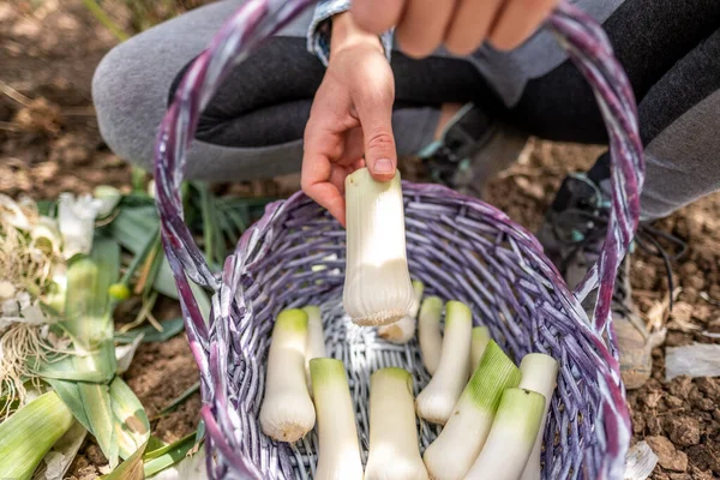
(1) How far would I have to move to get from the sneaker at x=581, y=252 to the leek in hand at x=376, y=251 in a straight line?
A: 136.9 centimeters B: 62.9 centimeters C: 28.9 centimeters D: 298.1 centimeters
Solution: C
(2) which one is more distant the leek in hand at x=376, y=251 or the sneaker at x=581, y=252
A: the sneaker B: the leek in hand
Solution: A
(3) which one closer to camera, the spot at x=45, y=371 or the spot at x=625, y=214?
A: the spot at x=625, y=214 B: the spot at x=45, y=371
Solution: A
